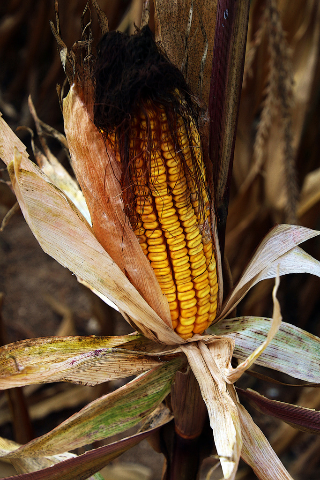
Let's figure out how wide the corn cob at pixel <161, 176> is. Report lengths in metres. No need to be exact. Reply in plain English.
I'd say 0.05 meters.
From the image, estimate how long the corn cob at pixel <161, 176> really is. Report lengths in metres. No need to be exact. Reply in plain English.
Somewhere around 0.19 meters.
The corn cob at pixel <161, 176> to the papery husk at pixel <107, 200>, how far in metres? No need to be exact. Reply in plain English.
They're about 0.04 meters apart.
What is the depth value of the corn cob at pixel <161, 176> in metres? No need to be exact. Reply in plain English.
Depth: 0.28 meters.
